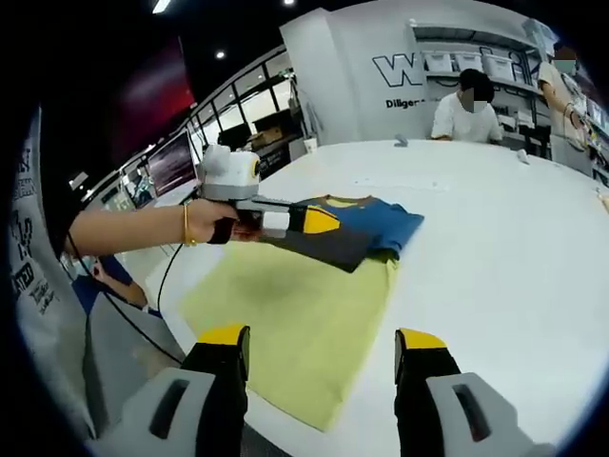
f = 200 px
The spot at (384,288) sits 26 cm from the camera.
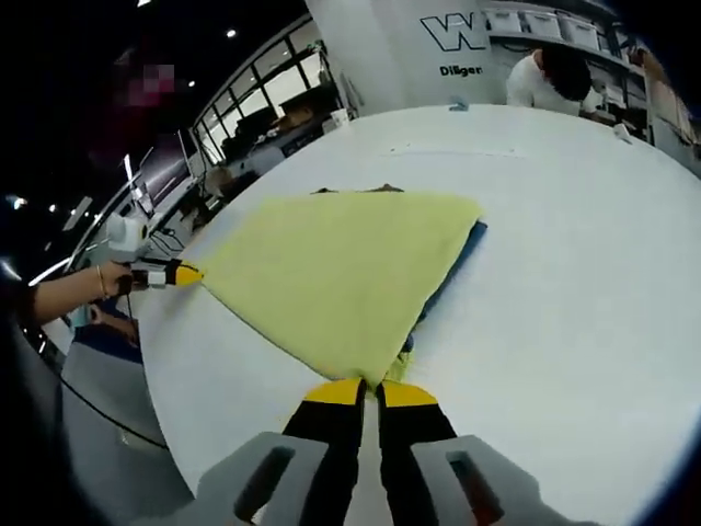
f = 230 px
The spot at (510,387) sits 10 cm from the camera.
